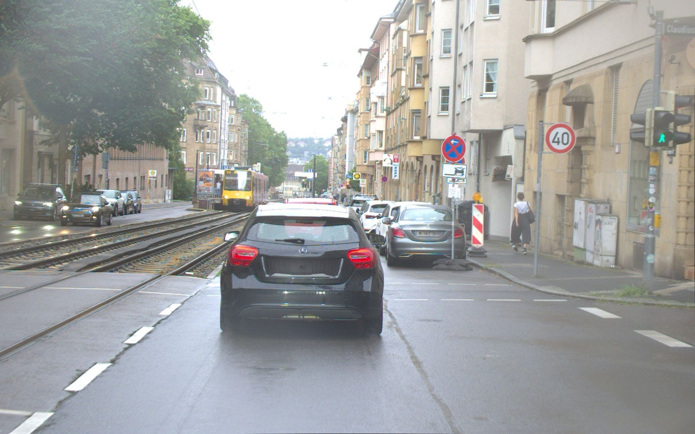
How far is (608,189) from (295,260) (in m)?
16.5

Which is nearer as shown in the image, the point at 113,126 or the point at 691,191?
the point at 691,191

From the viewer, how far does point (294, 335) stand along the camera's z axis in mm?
12866

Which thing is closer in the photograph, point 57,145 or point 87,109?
point 87,109

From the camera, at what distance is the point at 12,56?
40.8 meters

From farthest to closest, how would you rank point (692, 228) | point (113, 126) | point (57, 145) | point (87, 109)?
point (57, 145) > point (113, 126) > point (87, 109) > point (692, 228)

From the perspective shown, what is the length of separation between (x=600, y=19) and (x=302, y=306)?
19.1m

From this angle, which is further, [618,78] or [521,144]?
[521,144]

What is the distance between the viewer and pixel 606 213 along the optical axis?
2643 cm

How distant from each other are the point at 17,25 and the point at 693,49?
27.3 meters

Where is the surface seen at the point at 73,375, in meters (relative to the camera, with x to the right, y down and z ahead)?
(-2.19, 1.31, 9.99)

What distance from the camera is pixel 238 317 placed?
1274 centimetres

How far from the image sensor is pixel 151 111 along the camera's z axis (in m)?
63.8

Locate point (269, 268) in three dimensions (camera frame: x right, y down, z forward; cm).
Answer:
(-78, 57, 1272)

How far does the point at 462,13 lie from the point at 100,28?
66.0 ft

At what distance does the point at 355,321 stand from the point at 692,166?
10717 millimetres

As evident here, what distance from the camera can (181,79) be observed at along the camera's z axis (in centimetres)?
6439

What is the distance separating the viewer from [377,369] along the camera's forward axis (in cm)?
1070

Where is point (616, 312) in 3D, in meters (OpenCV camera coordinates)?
(3.60, 1.32, 16.46)

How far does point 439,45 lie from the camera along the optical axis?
214 ft

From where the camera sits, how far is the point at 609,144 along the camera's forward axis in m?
27.9

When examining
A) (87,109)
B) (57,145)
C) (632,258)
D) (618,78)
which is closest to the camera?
(632,258)

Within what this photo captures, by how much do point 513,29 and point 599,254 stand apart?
688 inches
